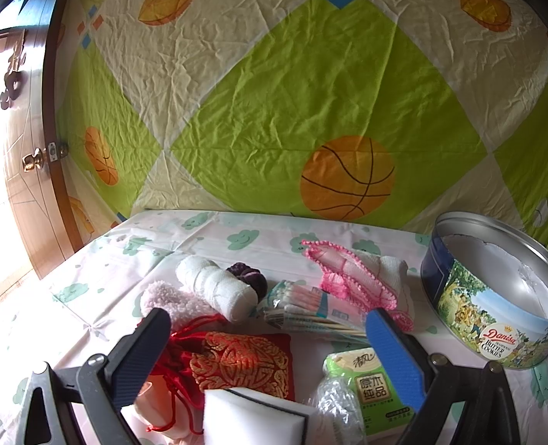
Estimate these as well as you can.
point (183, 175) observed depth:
41 cm.
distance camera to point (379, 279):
18 cm.
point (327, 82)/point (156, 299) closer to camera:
Point (156, 299).
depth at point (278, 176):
36 cm.
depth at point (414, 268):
28 cm.
